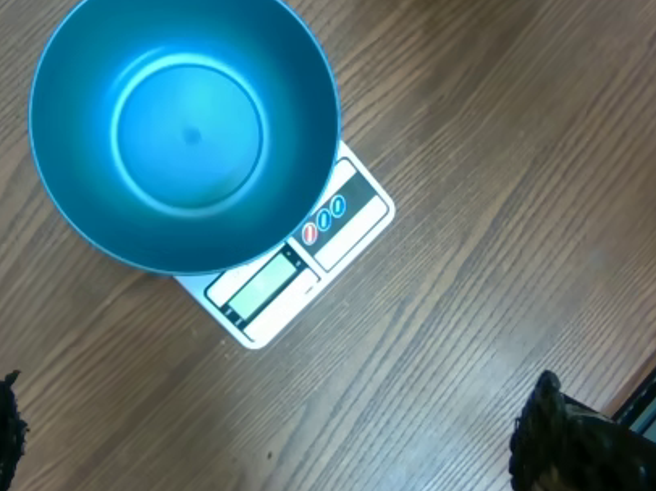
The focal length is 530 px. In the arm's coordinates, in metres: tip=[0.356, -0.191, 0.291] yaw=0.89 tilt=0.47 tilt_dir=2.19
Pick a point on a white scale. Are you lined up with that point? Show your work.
White scale: at (252, 296)
Spot straight below the gripper: (221, 272)
Gap right in the image ≈ 0.023 m
Gap up in the image ≈ -0.017 m
Image right, in the arm's axes = (cos(yaw), sin(yaw)) = (cos(0.89), sin(0.89)) = (0.629, 0.777)
Image up, in the arm's axes = (-sin(yaw), cos(yaw)) = (-0.777, 0.629)
Move = gap right × image right + gap up × image up = 0.023 × (0.629, 0.777) + (-0.017) × (-0.777, 0.629) = (0.028, 0.007) m
Target = tip + move = (0.356, -0.191) + (0.028, 0.007) = (0.384, -0.184) m
Distance to move = √(0.028² + 0.007²) = 0.029 m
Lined up (within 0.02 m)? 0.029 ≥ 0.02, so no
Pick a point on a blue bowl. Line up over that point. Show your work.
Blue bowl: at (185, 105)
Spot straight below the gripper: (221, 272)
Gap right in the image ≈ -0.025 m
Gap up in the image ≈ 0.111 m
Image right, in the arm's axes = (cos(yaw), sin(yaw)) = (cos(0.89), sin(0.89)) = (0.629, 0.777)
Image up, in the arm's axes = (-sin(yaw), cos(yaw)) = (-0.777, 0.629)
Move = gap right × image right + gap up × image up = -0.025 × (0.629, 0.777) + 0.111 × (-0.777, 0.629) = (-0.102, 0.050) m
Target = tip + move = (0.356, -0.191) + (-0.102, 0.050) = (0.254, -0.141) m
Distance to move = √((-0.102)² + 0.050²) = 0.114 m
Lined up before moving (within 0.02 m)? 0.114 ≥ 0.02, so no
